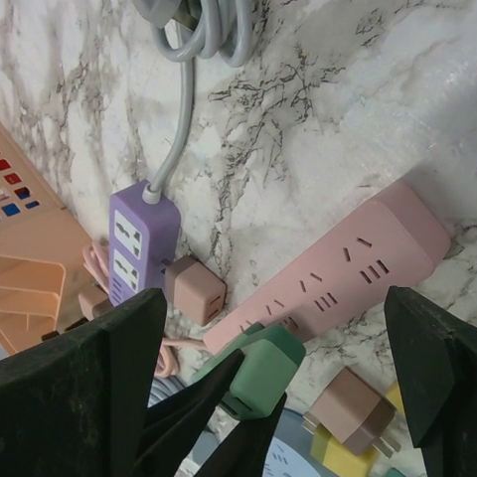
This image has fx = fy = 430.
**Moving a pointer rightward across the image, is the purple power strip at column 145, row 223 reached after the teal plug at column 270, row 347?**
no

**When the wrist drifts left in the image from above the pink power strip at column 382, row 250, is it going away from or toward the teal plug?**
toward

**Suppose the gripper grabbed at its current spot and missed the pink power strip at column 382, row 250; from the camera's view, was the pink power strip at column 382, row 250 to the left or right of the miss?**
right

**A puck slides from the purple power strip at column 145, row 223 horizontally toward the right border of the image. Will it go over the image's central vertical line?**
yes

